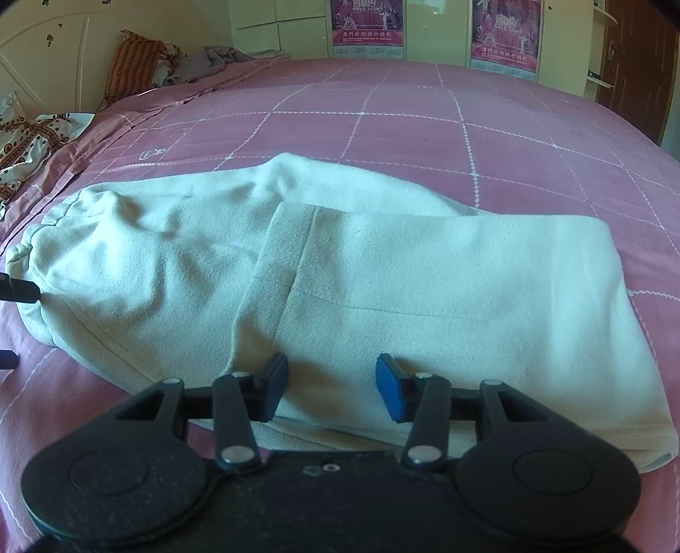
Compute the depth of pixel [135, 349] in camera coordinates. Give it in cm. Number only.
16.2
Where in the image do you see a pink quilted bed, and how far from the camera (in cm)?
[467, 127], 37.6 centimeters
